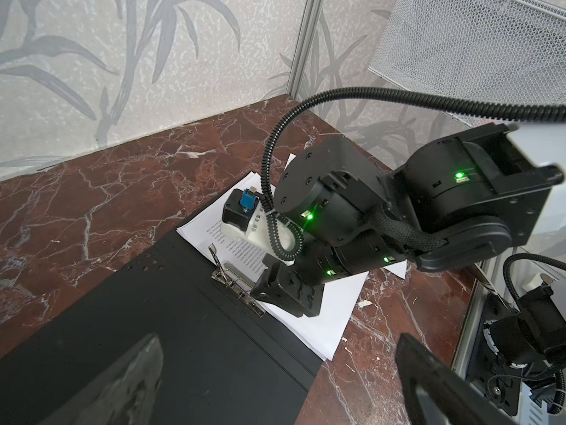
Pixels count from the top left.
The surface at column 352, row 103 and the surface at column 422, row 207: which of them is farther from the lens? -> The surface at column 352, row 103, by depth.
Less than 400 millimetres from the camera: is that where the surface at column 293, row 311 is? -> Yep.
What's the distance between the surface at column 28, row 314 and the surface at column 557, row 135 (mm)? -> Roughly 537 millimetres.
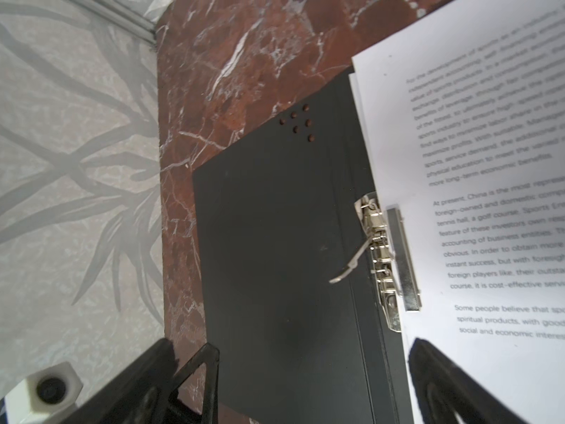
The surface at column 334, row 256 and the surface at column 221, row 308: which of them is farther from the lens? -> The surface at column 221, row 308, by depth.
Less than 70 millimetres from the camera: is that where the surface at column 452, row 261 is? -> Nope.
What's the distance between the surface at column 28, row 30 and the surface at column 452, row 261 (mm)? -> Roughly 662 millimetres.
